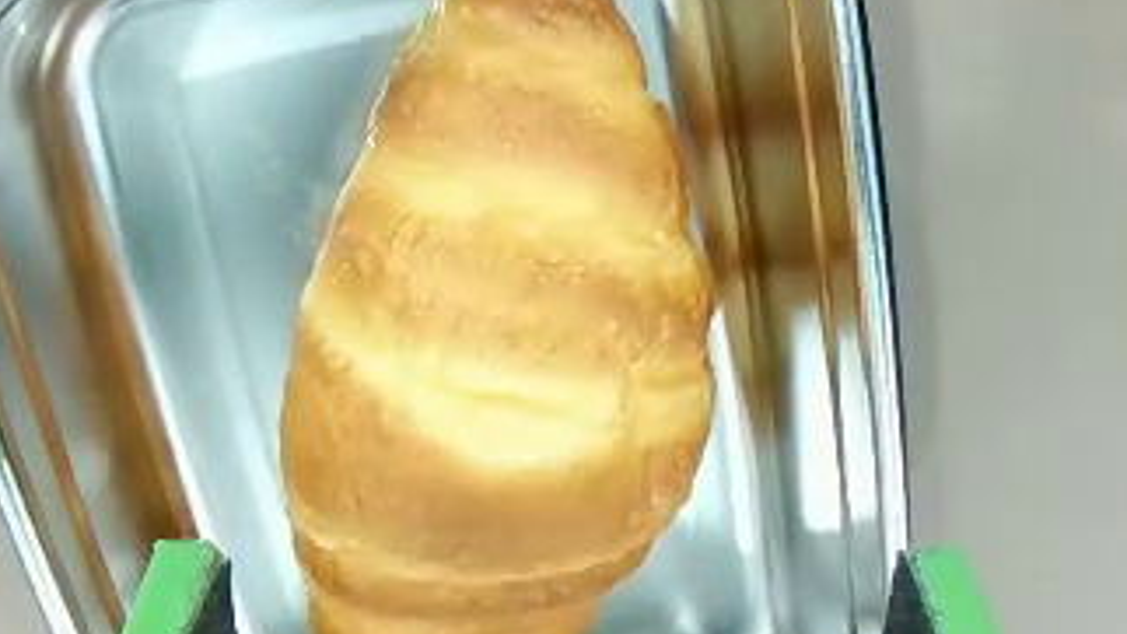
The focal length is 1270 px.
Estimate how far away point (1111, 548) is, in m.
0.260
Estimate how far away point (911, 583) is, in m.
0.127
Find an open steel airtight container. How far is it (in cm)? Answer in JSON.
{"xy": [120, 183], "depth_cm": 20.5}
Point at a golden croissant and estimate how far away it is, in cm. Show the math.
Position in the image: (498, 345)
Edge pixels: (306, 291), (706, 441)
Span in the image = sqrt((706 - 306)^2 + (441 - 291)^2) = 427 px
Actual span: about 6.5 cm
Distance from the camera = focal length * actual span / span in the image = 1270 * 6.5 / 427 = 19.3 cm
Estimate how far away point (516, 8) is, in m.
0.181
